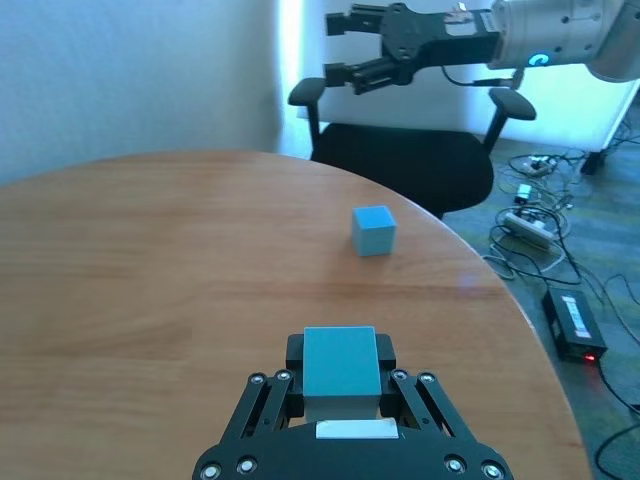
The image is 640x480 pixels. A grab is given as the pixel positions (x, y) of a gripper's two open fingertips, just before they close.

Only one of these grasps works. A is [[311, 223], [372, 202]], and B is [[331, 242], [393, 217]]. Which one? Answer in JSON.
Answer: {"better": "B", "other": "misses"}

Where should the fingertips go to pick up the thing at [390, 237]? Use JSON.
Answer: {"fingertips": [[342, 241], [400, 235]]}

